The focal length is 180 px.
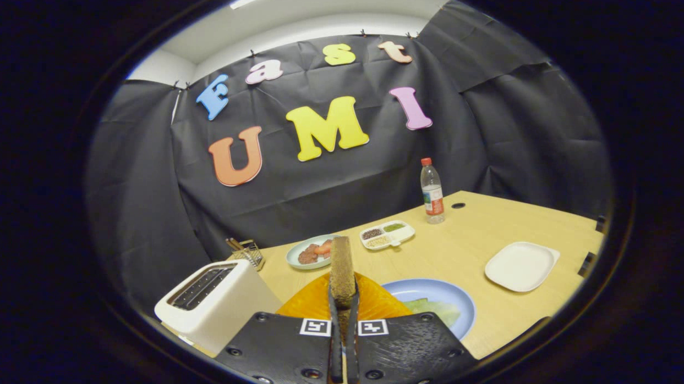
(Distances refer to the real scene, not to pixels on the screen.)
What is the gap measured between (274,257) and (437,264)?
21.85 inches

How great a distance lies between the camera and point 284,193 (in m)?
0.818

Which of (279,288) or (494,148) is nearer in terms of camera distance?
(279,288)

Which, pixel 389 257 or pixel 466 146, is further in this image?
pixel 466 146

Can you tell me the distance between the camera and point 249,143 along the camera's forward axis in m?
0.793

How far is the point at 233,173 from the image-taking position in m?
0.782

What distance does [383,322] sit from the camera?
60 millimetres

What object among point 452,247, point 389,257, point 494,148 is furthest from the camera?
point 494,148

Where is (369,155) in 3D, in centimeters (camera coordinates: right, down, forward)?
(13.3, -20.6, 84.1)

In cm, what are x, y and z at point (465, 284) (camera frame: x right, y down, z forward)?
(21.3, 18.7, 20.9)

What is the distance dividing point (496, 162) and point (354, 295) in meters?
1.171

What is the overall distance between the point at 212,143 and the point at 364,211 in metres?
0.942

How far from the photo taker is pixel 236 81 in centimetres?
73.9

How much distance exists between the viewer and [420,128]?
84.0 centimetres

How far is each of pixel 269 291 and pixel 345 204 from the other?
2.120 feet

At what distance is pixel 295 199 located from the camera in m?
0.823

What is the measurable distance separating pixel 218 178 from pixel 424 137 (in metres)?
1.137

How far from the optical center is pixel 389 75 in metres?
0.804

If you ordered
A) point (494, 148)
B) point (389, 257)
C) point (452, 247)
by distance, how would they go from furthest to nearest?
point (494, 148), point (389, 257), point (452, 247)

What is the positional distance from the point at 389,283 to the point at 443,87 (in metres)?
1.205

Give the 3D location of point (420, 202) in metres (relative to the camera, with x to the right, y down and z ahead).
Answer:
(0.410, 0.063, 0.869)

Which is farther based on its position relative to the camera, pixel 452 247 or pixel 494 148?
pixel 494 148

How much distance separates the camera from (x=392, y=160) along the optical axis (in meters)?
0.844
